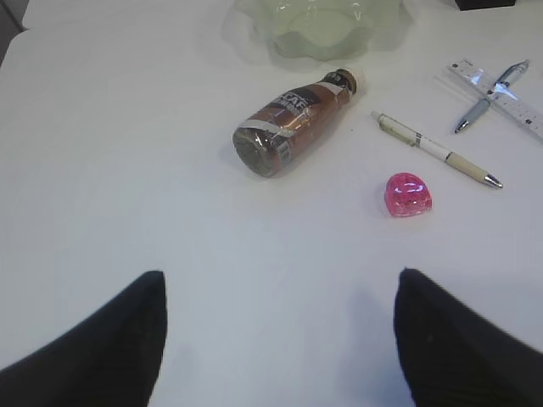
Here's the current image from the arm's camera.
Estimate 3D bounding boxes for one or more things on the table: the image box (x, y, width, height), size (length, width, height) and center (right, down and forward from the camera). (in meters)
1. pink candy: [384, 173, 48, 44], [0.039, 0.037, 0.018], [0.123, -0.005, 0.387] m
2. brown bottle: [233, 69, 130, 108], [0.153, 0.052, 0.060], [0.037, -0.085, 0.427] m

